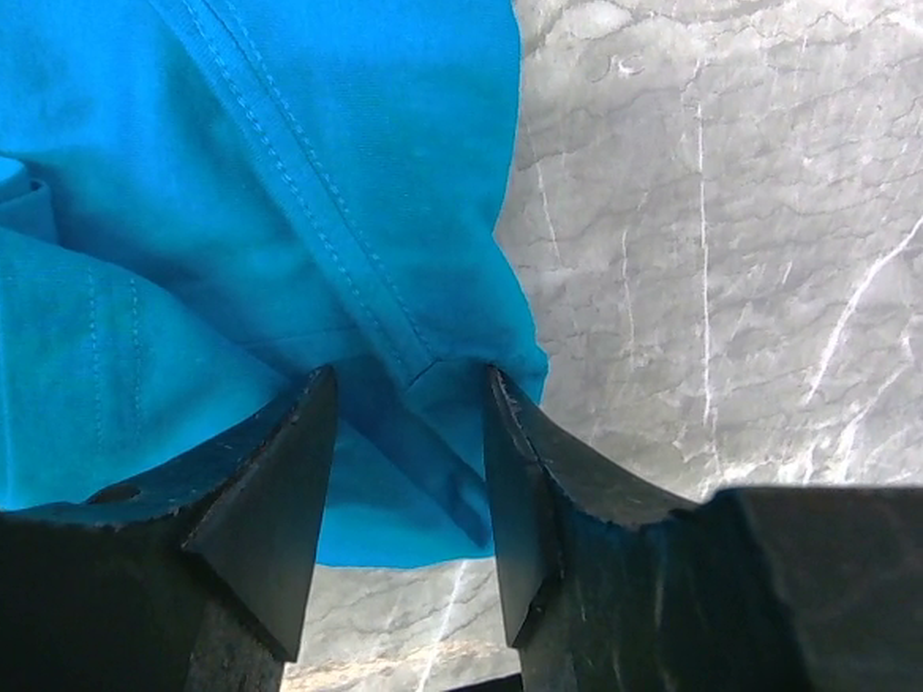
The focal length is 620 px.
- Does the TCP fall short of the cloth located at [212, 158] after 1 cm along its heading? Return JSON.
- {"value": true}
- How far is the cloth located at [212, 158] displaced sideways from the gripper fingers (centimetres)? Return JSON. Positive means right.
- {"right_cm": -4.0}
